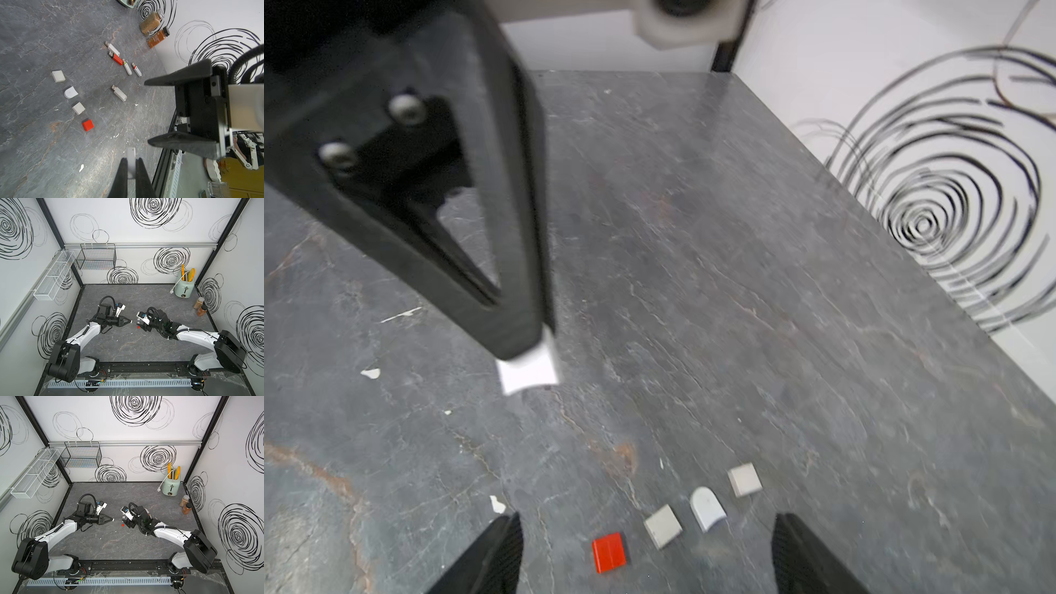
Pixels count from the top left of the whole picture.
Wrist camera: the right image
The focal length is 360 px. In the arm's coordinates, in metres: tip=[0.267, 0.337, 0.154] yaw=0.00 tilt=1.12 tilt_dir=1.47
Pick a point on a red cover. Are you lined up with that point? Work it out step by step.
Red cover: at (609, 552)
Spot straight below the gripper: (598, 578)
Gap right in the image ≈ 0.004 m
Gap up in the image ≈ 0.011 m
Image right, in the arm's axes = (cos(yaw), sin(yaw)) = (cos(0.00), sin(0.00)) = (1.000, 0.000)
Image up, in the arm's axes = (-sin(yaw), cos(yaw)) = (0.000, 1.000)
Move = gap right × image right + gap up × image up = 0.004 × (1.000, 0.000) + 0.011 × (0.000, 1.000) = (0.004, 0.011) m
Goal = tip + move = (0.267, 0.337) + (0.004, 0.011) = (0.271, 0.348) m
Length of the move = √(0.004² + 0.011²) = 0.012 m
Lined up (within 0.02 m)? 0.012 < 0.02, so yes
